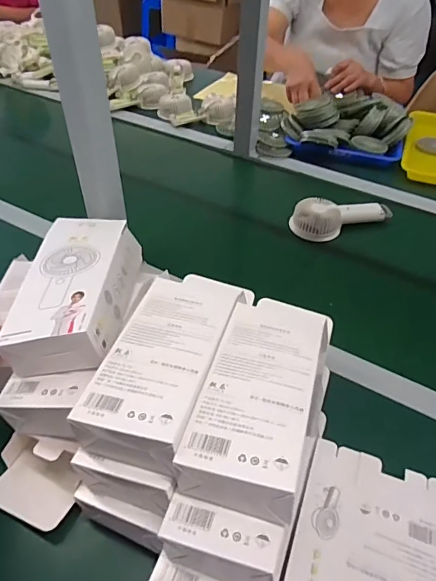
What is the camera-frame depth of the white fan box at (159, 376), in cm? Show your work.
Edge pixels: (196, 275), (117, 460)
Actual span across the line of sight ≈ 20.1 cm
Span in the image = √((196 − 117)² + (460 − 275)²) = 201 px
Focal length ≈ 440 px
Depth = focal length × actual span ÷ span in the image = 440 × 20.1 ÷ 201 = 44.0 cm
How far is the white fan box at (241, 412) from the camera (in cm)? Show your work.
Edge pixels: (290, 305), (226, 508)
Actual span across the line of sight ≈ 19.5 cm
Span in the image = √((290 − 226)² + (508 − 305)²) = 213 px
Depth = focal length × actual span ÷ span in the image = 440 × 19.5 ÷ 213 = 40.3 cm
